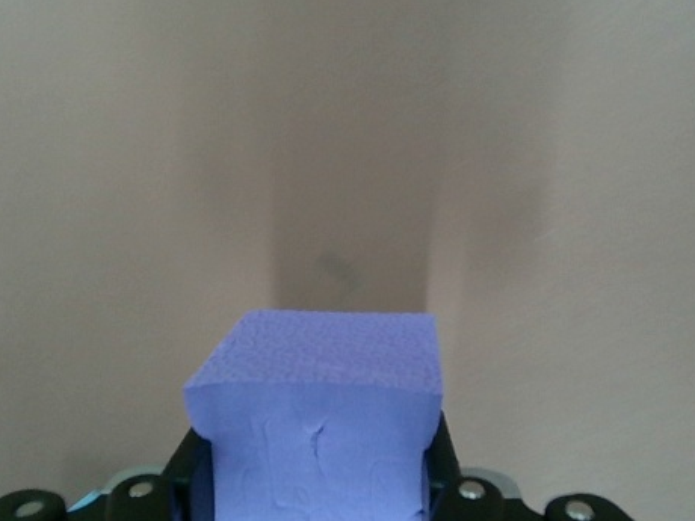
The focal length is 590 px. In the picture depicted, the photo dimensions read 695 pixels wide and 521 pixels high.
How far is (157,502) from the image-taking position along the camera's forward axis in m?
0.12

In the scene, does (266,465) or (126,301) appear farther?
(126,301)

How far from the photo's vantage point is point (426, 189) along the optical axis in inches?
8.93

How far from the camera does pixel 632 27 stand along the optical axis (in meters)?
0.20

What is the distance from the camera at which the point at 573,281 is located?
0.22 metres

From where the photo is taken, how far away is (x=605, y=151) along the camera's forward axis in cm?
20.9

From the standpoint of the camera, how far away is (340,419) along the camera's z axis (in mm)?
146

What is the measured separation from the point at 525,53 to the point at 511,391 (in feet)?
0.42

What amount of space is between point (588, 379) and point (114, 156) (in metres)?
0.22

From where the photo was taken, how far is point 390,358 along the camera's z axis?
0.15 metres

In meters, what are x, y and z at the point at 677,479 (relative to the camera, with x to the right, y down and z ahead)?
(0.121, 0.080, 0.213)

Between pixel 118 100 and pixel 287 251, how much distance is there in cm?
10.3

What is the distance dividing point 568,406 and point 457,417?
4.2 cm

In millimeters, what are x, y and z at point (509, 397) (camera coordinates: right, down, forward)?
(63, 53, 226)

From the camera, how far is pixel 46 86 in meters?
0.27

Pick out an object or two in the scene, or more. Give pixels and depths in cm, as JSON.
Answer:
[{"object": "purple block", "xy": [319, 450], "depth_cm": 14.9}]

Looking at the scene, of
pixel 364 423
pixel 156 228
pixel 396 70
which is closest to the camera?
pixel 364 423

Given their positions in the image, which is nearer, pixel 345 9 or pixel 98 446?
pixel 345 9
